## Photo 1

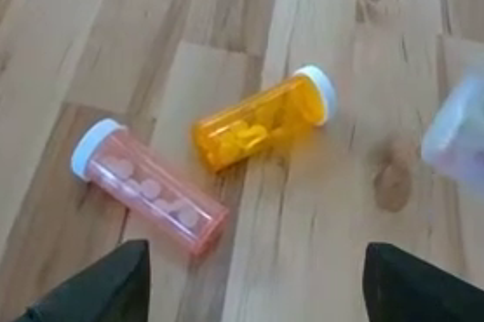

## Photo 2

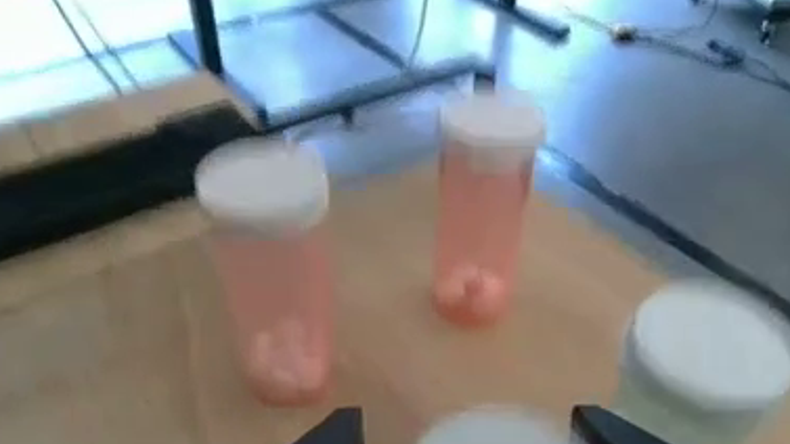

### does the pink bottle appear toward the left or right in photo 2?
Left

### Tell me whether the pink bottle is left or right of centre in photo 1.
Left

